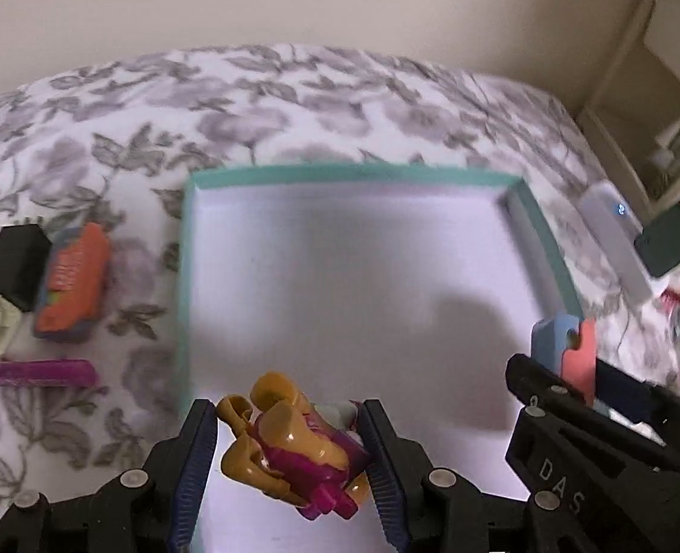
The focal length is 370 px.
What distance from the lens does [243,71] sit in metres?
0.310

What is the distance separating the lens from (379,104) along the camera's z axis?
0.307 metres

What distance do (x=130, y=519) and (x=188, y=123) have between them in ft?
0.929

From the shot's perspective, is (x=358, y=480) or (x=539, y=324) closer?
(x=358, y=480)

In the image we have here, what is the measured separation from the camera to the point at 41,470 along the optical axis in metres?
0.128

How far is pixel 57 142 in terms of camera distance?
0.775 ft

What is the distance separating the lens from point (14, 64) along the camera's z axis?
27.0 cm

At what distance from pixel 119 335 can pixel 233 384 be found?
7.2 cm

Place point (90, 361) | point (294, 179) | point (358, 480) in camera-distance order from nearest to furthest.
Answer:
1. point (358, 480)
2. point (90, 361)
3. point (294, 179)

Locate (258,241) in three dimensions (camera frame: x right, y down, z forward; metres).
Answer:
(-0.048, -0.021, 0.215)

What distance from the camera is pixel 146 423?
156 mm

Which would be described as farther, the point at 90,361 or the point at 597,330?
the point at 597,330

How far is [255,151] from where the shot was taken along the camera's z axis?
255 millimetres

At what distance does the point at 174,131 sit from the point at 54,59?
26.3cm

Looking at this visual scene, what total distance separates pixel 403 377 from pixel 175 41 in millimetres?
407

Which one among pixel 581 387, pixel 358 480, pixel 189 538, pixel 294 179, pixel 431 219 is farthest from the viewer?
pixel 431 219

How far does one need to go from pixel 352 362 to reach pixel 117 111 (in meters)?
0.291

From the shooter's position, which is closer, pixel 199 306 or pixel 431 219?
pixel 199 306

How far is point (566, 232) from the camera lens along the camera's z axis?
0.904ft

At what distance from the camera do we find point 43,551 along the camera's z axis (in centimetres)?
3.9

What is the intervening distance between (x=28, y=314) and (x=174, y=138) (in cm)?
16.9

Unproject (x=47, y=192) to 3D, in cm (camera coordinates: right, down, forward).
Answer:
(-21.9, -7.3, 21.3)

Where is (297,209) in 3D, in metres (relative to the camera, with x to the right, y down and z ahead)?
(-0.026, -0.043, 0.231)
